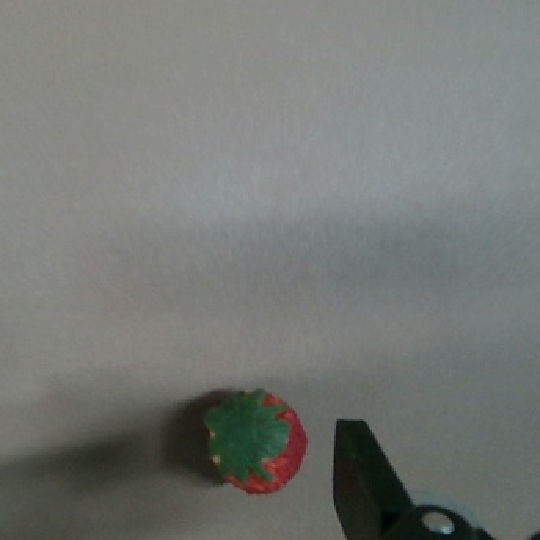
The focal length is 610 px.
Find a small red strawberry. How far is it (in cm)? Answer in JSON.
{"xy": [258, 443], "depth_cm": 18.1}
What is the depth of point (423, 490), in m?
0.223
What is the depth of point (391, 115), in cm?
23.1
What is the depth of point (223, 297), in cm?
21.2
